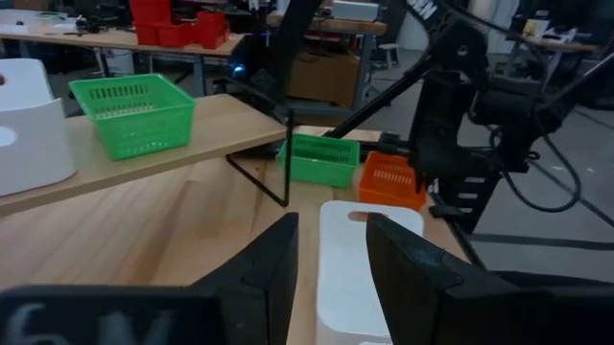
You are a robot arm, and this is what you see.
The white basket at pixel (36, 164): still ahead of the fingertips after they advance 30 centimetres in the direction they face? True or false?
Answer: False.
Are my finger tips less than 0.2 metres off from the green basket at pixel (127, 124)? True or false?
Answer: False.
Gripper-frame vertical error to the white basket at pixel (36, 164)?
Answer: Move 3.2 centimetres down.
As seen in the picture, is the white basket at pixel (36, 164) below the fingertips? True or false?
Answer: False.
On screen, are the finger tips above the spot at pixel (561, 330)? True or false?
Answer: True.
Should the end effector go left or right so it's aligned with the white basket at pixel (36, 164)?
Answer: It's left for the white basket at pixel (36, 164).
